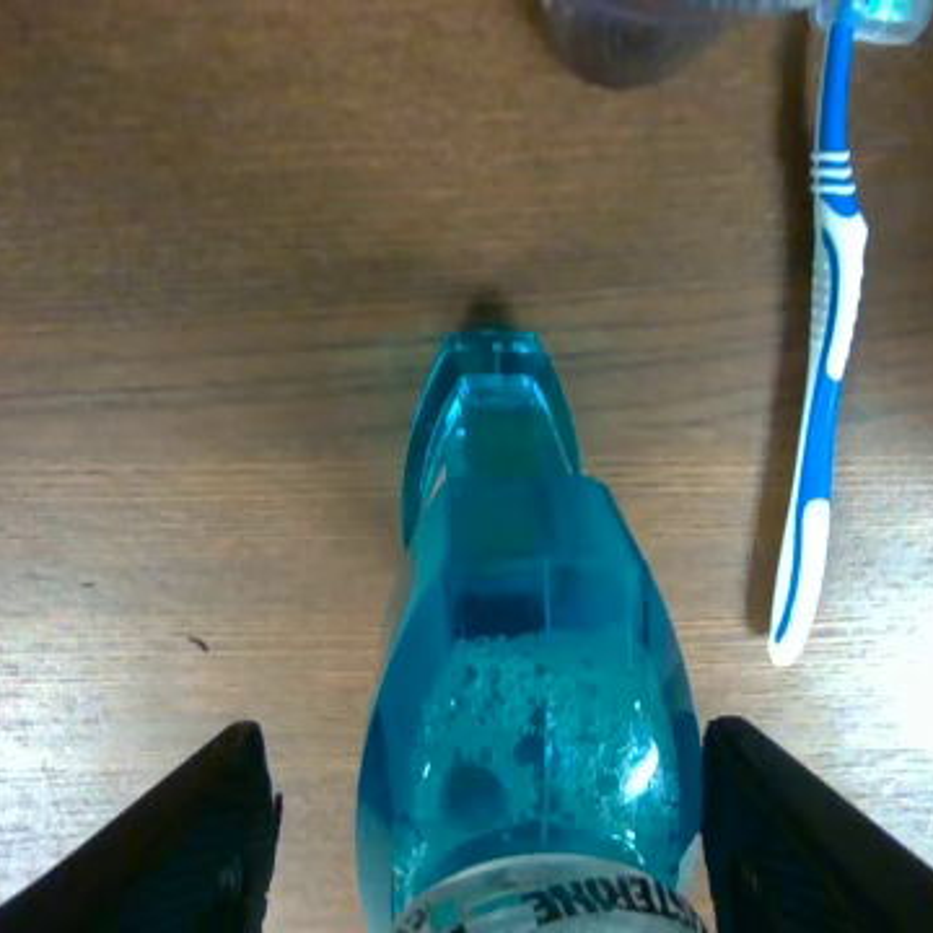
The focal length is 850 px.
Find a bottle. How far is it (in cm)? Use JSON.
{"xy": [529, 765], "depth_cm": 8.0}
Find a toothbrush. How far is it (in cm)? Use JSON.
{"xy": [840, 224], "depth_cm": 18.5}
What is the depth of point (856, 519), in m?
0.222
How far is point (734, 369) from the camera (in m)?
0.207
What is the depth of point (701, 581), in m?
0.227
